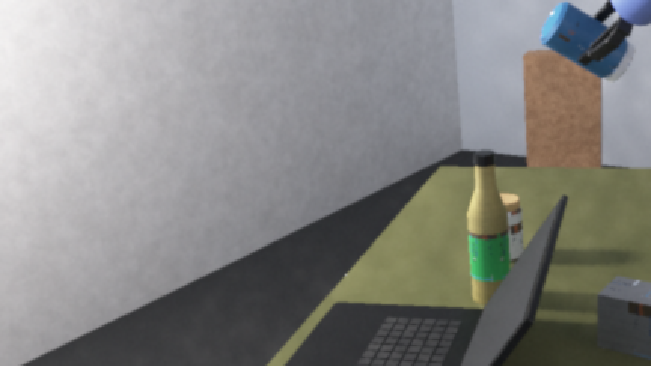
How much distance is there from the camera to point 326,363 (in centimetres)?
101.0

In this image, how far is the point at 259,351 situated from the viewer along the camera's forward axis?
2862 millimetres

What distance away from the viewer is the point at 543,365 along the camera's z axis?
945mm

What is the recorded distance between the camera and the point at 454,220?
1478 mm

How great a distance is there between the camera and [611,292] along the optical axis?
0.94 m

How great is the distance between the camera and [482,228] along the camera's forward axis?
1.08 meters

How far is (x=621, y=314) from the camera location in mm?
925

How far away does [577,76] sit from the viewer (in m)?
2.35
